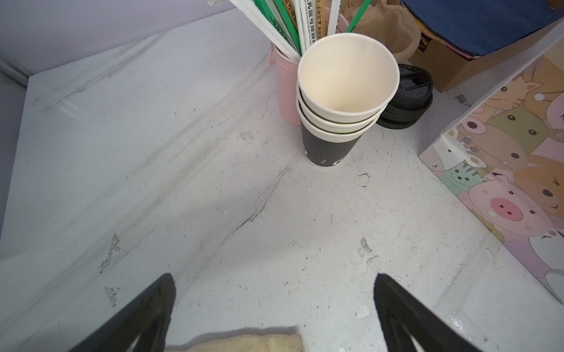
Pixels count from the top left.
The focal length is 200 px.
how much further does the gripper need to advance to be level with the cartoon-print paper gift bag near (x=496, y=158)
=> 123mm.
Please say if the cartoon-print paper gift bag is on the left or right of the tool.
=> Right.
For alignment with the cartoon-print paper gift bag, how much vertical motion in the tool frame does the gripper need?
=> 11mm up.
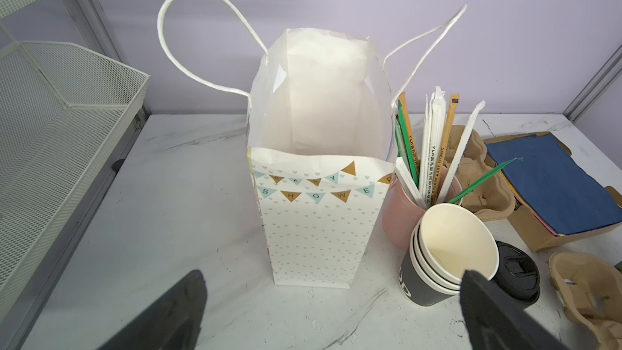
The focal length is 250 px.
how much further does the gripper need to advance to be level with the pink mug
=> 232mm.
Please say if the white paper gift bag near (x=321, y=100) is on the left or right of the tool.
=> Left.
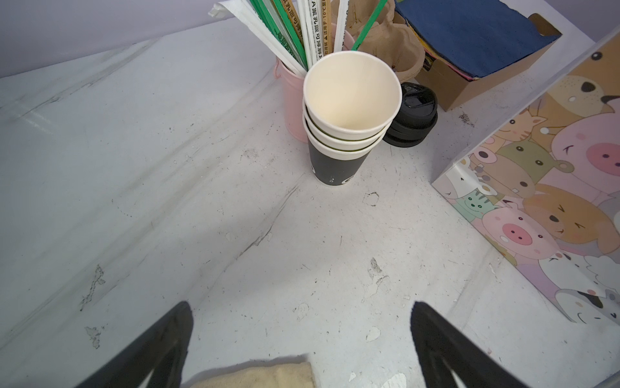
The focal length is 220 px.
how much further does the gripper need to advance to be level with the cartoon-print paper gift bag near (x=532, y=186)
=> 123mm.
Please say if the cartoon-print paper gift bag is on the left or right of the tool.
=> Right.
